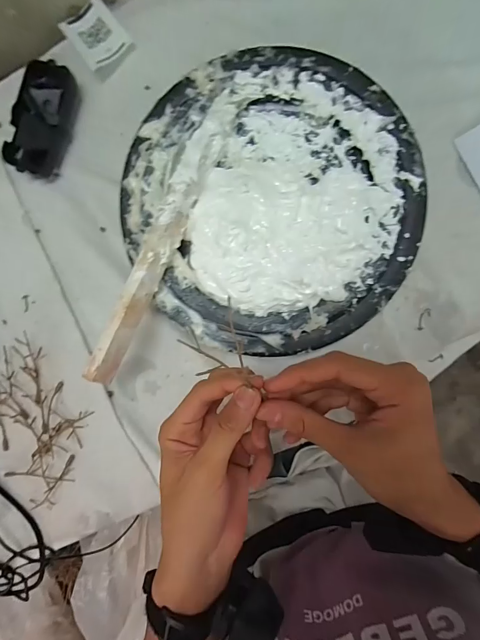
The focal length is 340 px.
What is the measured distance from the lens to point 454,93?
342 millimetres

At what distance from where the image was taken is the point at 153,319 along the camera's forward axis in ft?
1.182

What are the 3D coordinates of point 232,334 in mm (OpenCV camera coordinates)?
(-7, 14, 316)

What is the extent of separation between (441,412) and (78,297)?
1.102 meters

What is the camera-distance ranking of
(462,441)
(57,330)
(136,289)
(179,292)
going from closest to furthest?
(136,289) < (179,292) < (57,330) < (462,441)

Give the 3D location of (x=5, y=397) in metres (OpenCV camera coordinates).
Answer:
(-0.263, 0.087, 0.378)

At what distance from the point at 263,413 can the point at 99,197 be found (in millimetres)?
295

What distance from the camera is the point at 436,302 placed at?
34.7cm

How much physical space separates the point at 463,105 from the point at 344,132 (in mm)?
139

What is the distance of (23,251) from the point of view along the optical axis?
14.55 inches

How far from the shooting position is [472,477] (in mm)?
1062

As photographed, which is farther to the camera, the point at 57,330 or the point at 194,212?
the point at 57,330

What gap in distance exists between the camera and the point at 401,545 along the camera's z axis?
25.3cm

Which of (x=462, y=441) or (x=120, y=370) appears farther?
(x=462, y=441)

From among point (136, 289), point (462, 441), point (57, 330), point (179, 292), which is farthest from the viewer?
point (462, 441)

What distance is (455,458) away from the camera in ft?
3.441

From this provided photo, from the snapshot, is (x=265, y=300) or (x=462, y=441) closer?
(x=265, y=300)

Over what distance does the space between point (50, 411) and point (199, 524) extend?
0.245 meters

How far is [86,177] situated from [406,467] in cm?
39.5

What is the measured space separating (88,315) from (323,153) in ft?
0.955

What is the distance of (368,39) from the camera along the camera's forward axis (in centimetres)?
34.6

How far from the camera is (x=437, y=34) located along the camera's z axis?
343 mm

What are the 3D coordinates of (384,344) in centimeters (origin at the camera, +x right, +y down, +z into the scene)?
(14.6, 2.5, 34.1)
